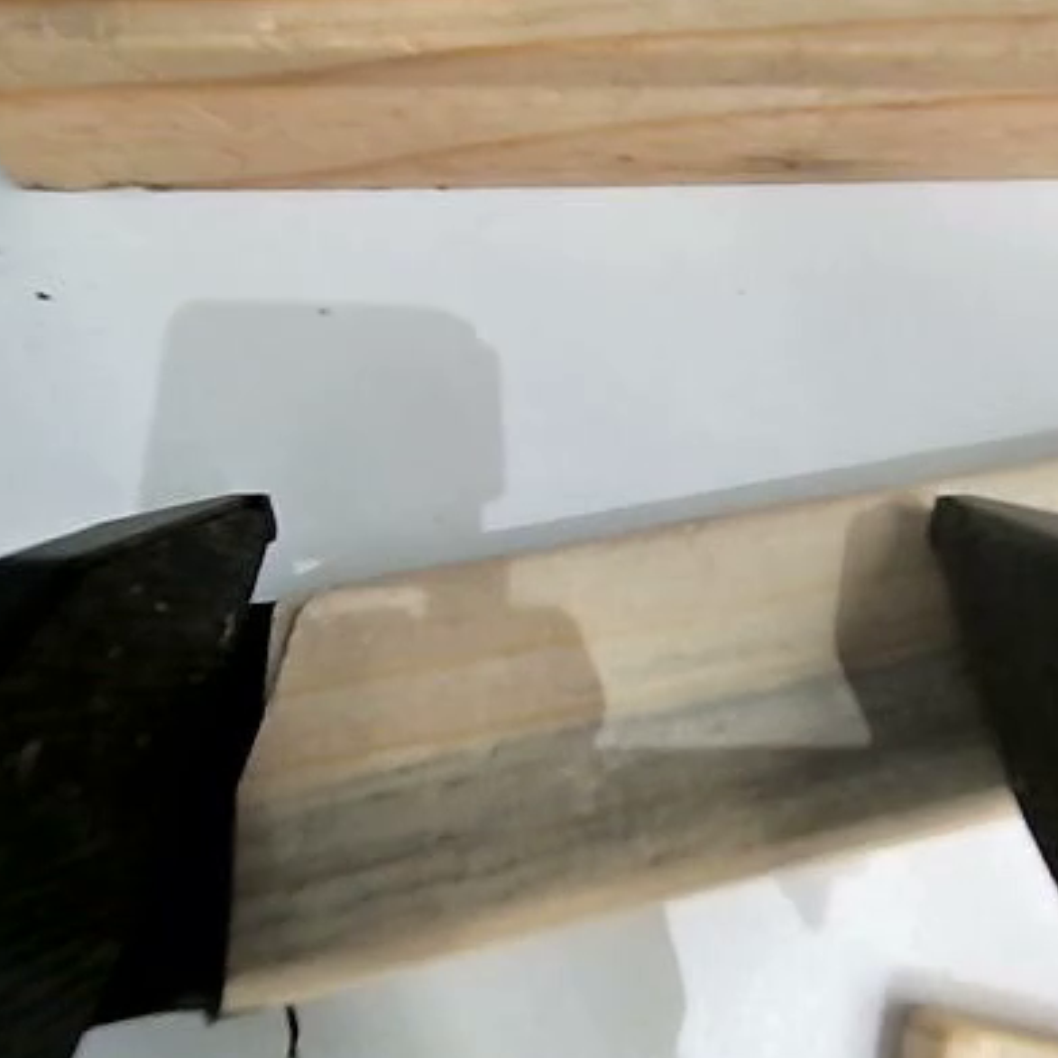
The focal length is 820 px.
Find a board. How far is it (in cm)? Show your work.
Pixel: (526, 742)
Edge pixels: (821, 505), (908, 834)
Size in the image = sqrt((908 - 821)^2 + (834 - 505)^2) = 340 px
Actual size: about 3.9 cm
Depth = focal length * actual size / size in the image = 820 * 3.9 / 340 = 9.4 cm
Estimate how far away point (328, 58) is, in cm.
11.6
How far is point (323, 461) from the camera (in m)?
0.121
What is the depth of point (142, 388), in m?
0.123
